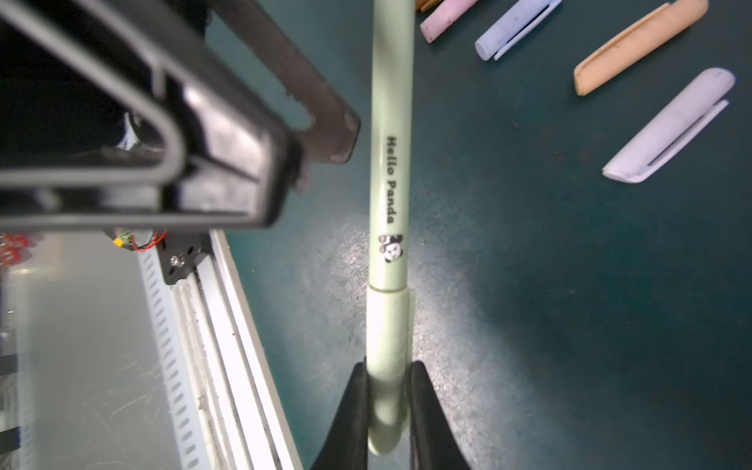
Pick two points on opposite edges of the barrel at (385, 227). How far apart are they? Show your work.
Real size ~ 1.1 cm
Endpoints: (369, 227), (408, 227)
Size in pixels = 408 - 369 = 39 px
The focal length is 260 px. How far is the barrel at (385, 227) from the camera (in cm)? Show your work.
Depth = focal length * real size / size in pixels = 260 * 1.1 / 39 = 7.3 cm
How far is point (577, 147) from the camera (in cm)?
14.9
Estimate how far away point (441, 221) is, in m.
0.174
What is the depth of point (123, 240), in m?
0.312
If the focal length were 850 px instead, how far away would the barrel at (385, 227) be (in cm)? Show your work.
Depth = focal length * real size / size in pixels = 850 * 1.1 / 39 = 24.0 cm
